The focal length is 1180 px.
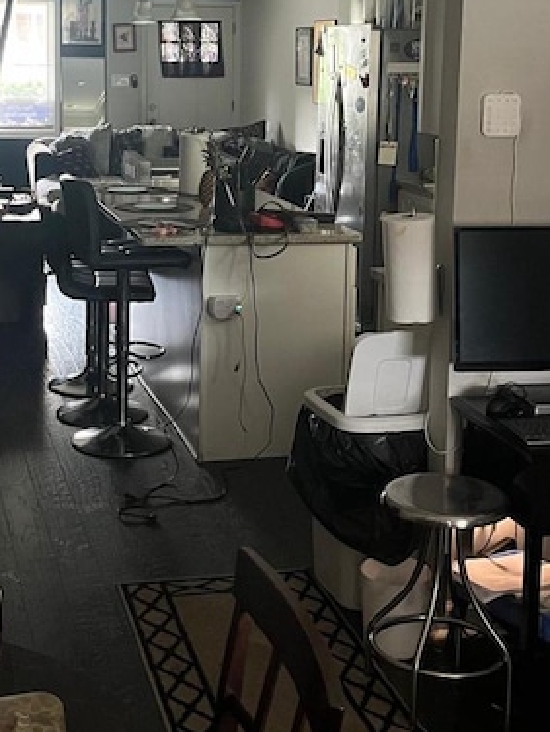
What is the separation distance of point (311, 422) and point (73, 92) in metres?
8.31

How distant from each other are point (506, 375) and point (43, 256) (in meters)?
4.19

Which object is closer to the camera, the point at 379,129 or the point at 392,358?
the point at 392,358

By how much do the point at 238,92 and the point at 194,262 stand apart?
704 cm

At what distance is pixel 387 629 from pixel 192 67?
8.76m

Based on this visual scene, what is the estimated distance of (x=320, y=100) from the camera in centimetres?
868

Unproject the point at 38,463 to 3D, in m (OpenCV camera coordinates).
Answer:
(-0.93, 0.38, 4.68)

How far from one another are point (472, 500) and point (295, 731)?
158 cm

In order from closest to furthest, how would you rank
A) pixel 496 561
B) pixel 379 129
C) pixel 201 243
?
pixel 496 561
pixel 201 243
pixel 379 129

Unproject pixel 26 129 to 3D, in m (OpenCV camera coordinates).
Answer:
(-2.38, -2.25, 11.00)

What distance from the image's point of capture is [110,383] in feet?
18.2

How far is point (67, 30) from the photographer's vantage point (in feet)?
35.8

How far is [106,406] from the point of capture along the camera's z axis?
17.3 feet

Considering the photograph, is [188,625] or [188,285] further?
[188,285]

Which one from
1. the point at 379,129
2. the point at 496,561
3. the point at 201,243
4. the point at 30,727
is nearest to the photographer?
the point at 30,727

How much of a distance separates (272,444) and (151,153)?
20.5 feet

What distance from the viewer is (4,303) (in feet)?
22.4

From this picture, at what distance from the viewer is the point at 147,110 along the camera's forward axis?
11.2 m

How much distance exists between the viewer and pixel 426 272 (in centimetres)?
311

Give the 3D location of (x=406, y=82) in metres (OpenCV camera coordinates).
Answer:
(0.82, -1.75, 7.24)

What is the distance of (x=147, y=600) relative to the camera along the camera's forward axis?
3.58 m

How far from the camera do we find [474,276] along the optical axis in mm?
2989

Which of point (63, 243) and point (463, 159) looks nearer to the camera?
point (463, 159)
